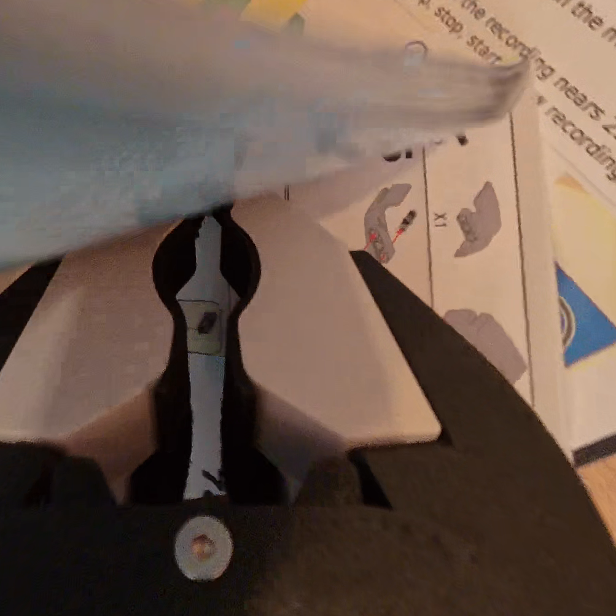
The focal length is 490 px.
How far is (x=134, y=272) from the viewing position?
0.085 meters

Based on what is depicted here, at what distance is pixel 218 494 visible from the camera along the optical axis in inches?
6.32

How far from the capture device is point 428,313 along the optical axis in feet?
0.295

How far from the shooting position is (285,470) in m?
0.082

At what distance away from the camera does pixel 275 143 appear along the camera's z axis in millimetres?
92

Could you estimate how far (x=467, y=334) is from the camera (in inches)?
5.08

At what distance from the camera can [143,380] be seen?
0.231 ft
